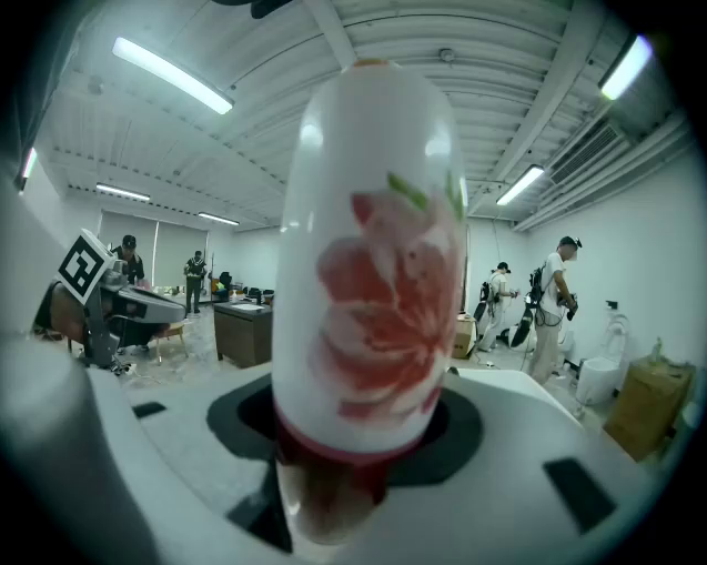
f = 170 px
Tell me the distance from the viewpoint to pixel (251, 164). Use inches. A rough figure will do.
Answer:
79 in
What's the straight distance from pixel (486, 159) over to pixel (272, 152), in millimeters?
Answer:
2915 mm
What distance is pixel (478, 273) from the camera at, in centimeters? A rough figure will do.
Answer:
322 cm
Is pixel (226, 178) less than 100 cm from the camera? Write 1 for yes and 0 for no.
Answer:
0
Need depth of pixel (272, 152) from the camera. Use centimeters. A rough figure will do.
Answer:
183 cm
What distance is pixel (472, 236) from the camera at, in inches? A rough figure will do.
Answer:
128 in
